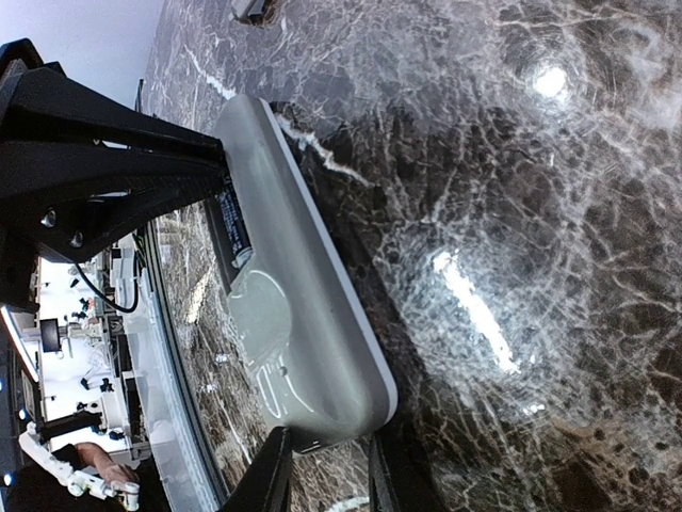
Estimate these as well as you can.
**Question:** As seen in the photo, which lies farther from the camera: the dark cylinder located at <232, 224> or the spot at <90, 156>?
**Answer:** I'd go with the dark cylinder located at <232, 224>.

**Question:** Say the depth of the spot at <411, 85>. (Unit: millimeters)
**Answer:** The spot at <411, 85> sits about 82mm away.

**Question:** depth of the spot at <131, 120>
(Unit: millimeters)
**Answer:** It's roughly 101mm from the lens.

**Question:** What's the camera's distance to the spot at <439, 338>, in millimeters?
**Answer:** I'd say 80mm.

